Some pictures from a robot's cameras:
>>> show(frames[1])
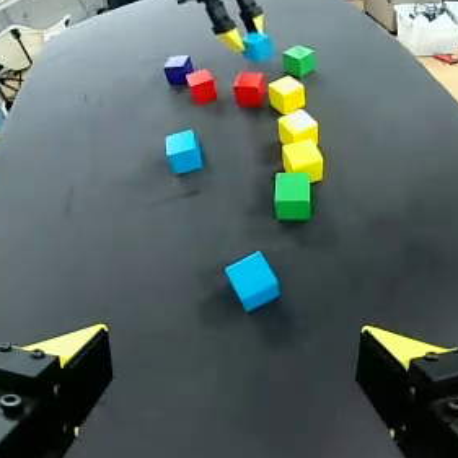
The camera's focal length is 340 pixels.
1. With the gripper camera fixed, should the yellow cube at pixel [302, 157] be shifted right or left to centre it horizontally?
left
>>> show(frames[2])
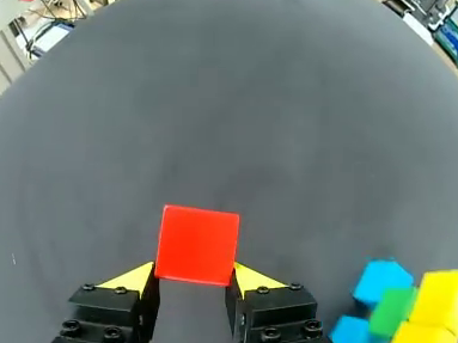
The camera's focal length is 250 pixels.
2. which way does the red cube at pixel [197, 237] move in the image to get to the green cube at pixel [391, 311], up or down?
down
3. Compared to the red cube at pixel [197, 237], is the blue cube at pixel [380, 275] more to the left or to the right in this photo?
right
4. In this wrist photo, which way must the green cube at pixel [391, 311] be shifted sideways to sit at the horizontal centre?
left
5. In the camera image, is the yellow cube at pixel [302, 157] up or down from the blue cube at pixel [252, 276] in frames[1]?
up
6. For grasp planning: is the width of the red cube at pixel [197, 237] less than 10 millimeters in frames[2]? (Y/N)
N
